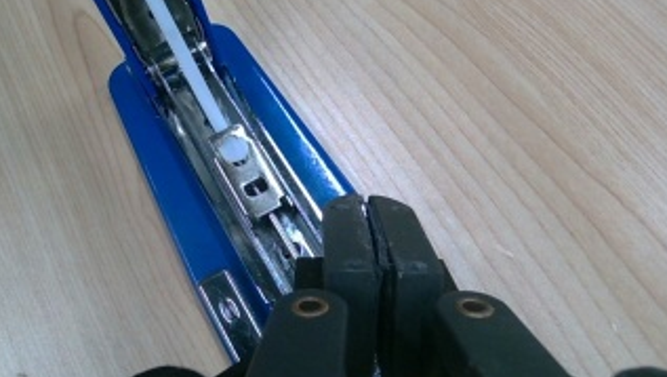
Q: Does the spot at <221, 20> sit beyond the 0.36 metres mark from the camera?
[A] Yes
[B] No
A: [B] No
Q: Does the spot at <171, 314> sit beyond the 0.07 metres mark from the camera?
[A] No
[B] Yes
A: [B] Yes
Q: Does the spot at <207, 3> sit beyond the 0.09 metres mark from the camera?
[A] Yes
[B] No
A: [A] Yes
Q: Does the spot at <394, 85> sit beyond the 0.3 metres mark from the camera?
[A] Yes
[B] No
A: [B] No
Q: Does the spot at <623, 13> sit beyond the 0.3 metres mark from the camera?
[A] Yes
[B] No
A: [B] No
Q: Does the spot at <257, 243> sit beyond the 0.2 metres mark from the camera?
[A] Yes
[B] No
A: [B] No
